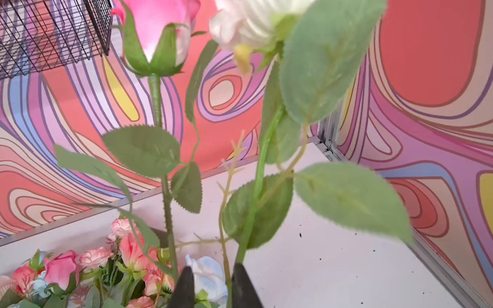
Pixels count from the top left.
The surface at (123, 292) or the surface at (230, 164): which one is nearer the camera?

Looks like the surface at (123, 292).

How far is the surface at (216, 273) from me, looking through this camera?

Roughly 37.1 cm from the viewpoint.

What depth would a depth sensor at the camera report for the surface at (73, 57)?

Its depth is about 35.7 cm.

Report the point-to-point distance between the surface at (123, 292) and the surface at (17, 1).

The distance is about 45.5 cm.

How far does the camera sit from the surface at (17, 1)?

It's roughly 29.5 cm from the lens.

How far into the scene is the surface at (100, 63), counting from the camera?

I'd say 38.9 cm.

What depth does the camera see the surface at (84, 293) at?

Roughly 36.2 cm.

